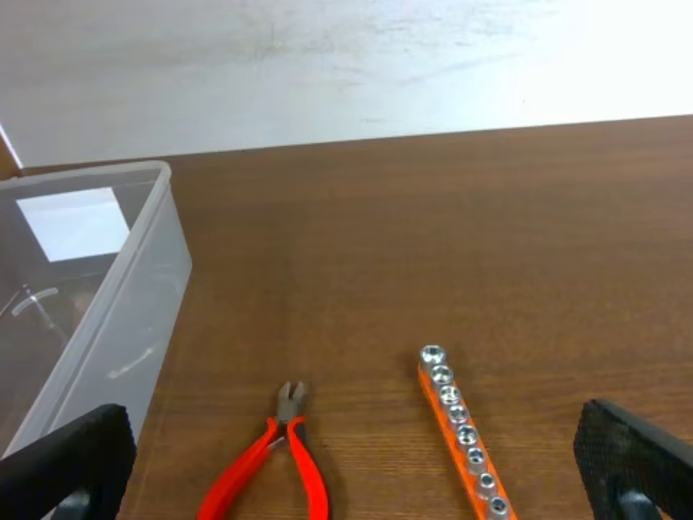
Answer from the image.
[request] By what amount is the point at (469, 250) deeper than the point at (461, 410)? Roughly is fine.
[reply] 14 centimeters, approximately.
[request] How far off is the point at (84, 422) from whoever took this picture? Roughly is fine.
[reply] The camera is 8 centimeters from the point at (84, 422).
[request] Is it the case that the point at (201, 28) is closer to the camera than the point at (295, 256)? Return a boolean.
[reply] False
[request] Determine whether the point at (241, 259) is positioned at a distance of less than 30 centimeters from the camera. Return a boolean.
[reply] False
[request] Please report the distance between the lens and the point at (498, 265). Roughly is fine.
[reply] Its depth is about 38 centimeters.
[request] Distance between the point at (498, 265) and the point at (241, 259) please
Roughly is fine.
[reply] The distance is about 23 centimeters.
